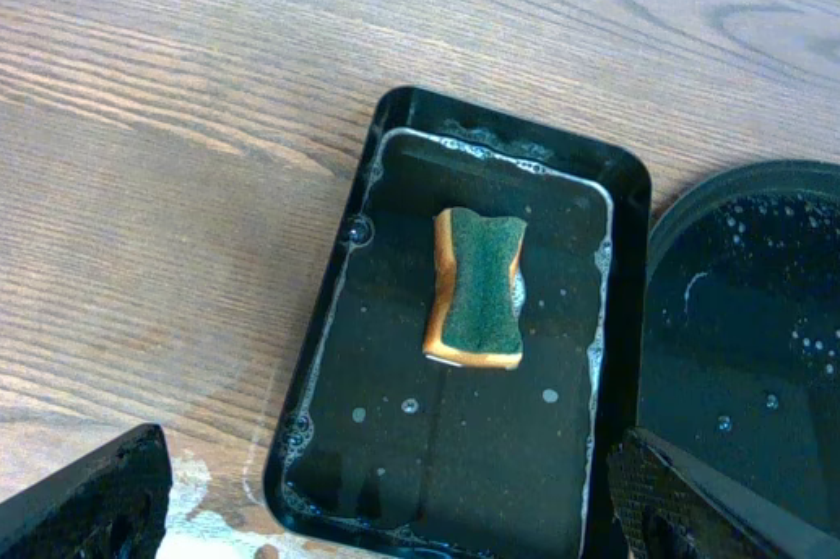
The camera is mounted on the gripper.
> Is the green-topped orange sponge skinnier than 8.7cm?
yes
> Moving the round tray at (779,382) toward the green-topped orange sponge: up or down, as seen in the picture?
up
> how far and which way, in camera directions (left/right, up/down, forward/back), is the wet rectangular tray at (389,447) from the green-topped orange sponge at (478,291)? Give it in cm.
left by 5.1, down by 8.7, back by 1.1
> Getting the round tray at (779,382) to the wet rectangular tray at (389,447) means moving it which way on screen, right or left?
left
